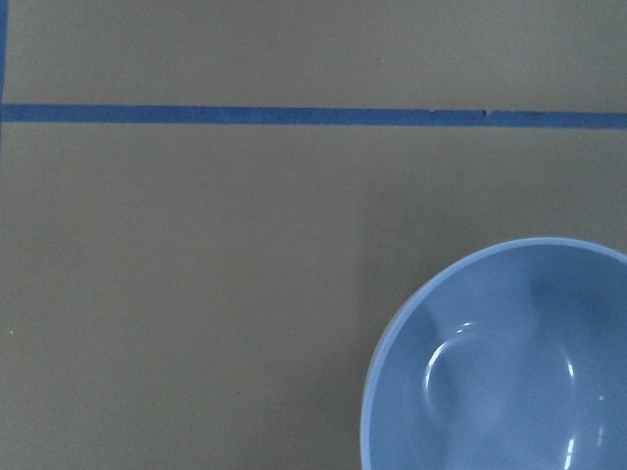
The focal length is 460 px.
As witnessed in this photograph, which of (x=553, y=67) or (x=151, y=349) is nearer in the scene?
(x=151, y=349)

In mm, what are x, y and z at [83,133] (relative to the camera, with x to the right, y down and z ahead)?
(-119, -54, 236)

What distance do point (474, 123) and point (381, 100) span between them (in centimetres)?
5.4

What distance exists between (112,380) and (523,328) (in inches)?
8.16

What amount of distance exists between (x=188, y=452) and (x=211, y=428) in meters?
0.016

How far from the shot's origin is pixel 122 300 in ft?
0.757

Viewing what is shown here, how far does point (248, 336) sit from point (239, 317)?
1.1 cm

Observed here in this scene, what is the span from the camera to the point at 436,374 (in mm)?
225

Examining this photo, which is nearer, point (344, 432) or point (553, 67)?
point (344, 432)

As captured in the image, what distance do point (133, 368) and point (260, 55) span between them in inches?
6.96

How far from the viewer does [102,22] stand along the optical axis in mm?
242

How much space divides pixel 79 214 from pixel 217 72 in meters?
0.103

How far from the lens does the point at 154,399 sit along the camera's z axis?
0.747 ft

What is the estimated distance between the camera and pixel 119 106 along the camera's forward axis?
0.239 metres

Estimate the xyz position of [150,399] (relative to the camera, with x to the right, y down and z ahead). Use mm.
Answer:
(-82, 81, 227)

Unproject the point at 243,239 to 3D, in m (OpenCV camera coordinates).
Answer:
(-0.037, 0.001, 0.238)

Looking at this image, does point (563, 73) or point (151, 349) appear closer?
point (151, 349)

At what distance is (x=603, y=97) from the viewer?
26.3cm

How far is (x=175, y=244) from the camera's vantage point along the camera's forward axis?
23.5 centimetres

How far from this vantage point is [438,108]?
0.254m

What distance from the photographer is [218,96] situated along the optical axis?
24.4 cm
